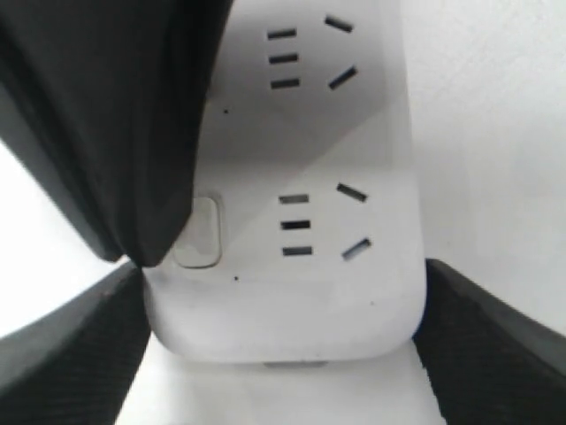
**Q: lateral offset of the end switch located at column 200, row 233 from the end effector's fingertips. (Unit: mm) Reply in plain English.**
Lining my fingers up with the end switch located at column 200, row 233 takes a sideways move of 20 mm to the left.

